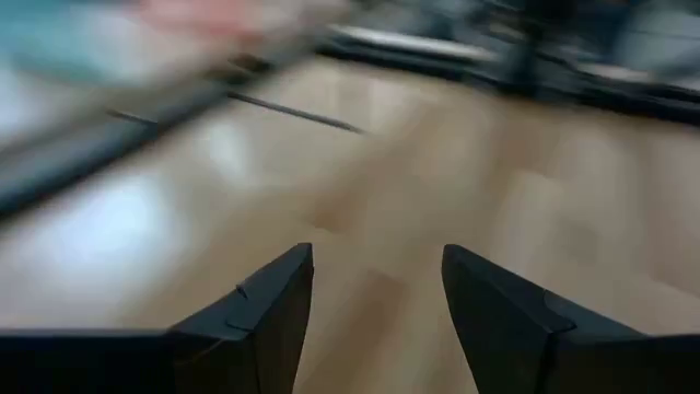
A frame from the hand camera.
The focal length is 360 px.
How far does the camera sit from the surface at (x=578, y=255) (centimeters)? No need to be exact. About 29 cm.
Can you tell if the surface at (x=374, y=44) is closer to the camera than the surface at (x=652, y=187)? Nope.
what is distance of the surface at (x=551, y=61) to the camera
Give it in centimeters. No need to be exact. About 48 cm.
